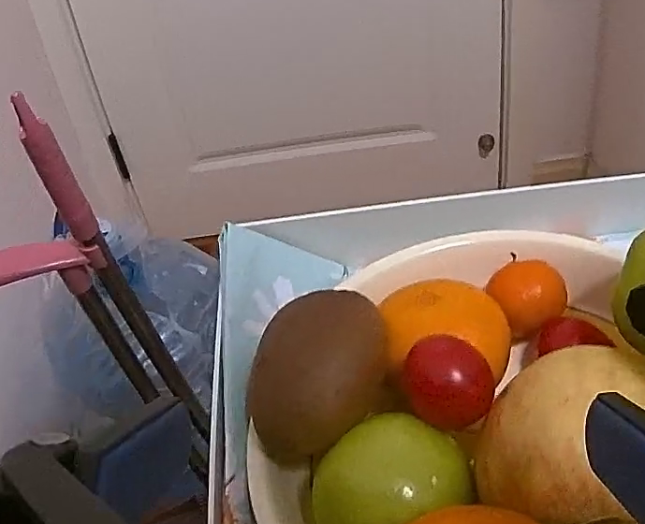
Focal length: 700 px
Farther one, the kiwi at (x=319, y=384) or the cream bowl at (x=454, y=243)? cream bowl
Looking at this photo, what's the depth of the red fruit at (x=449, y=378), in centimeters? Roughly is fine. 22
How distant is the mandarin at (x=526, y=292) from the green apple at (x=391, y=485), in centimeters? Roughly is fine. 11
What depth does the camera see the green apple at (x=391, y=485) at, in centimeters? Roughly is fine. 21
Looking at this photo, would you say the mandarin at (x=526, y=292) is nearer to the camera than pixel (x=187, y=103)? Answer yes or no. yes
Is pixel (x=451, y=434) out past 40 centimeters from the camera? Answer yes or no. no
